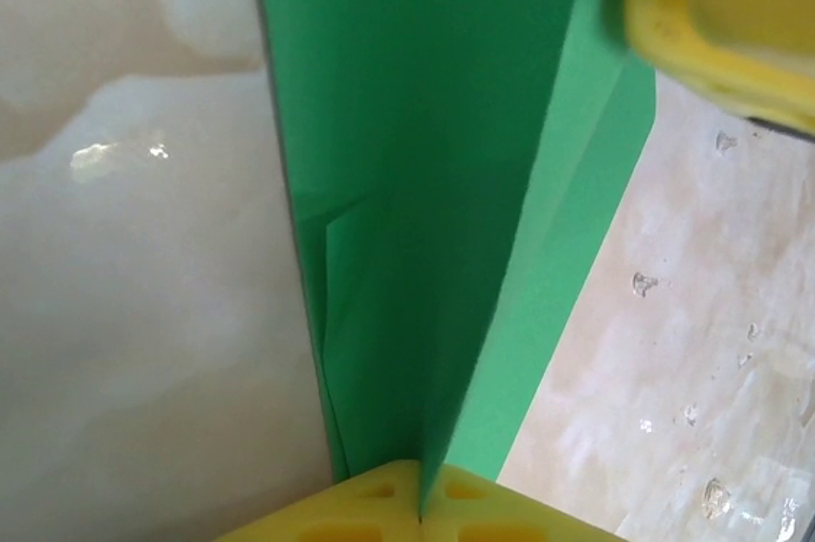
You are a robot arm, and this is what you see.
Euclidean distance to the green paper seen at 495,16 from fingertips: 2.8 in
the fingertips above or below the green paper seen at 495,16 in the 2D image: below
